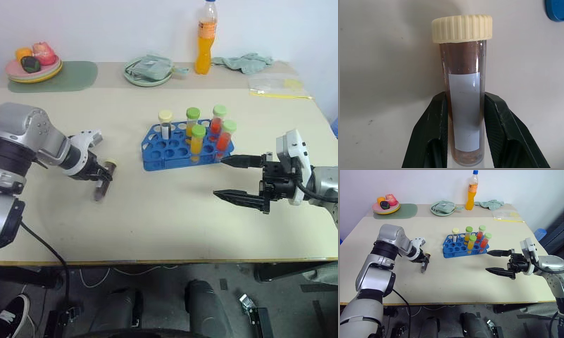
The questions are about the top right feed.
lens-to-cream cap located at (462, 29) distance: 6.7 centimeters
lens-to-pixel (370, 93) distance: 8.9 centimeters
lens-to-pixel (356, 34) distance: 7.8 centimeters
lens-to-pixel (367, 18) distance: 7.7 centimeters
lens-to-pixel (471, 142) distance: 9.1 centimeters
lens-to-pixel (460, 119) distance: 8.5 centimeters
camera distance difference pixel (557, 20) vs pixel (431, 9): 3.3 centimeters
